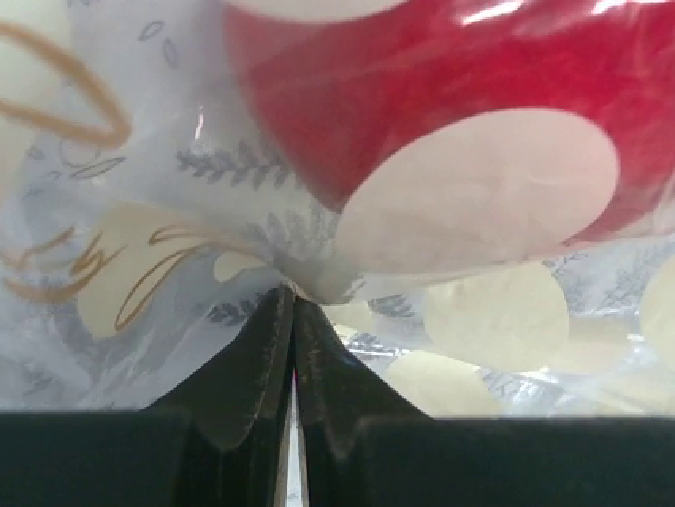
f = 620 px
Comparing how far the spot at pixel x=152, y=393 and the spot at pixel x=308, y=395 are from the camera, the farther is the spot at pixel x=152, y=393.
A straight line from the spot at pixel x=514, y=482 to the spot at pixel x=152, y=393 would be 4.9 inches long.
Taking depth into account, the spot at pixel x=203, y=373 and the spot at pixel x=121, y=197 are 1.8 inches apart.
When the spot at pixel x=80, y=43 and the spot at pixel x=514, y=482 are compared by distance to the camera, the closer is the spot at pixel x=514, y=482.
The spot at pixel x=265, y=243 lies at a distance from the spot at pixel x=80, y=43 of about 2.1 inches.
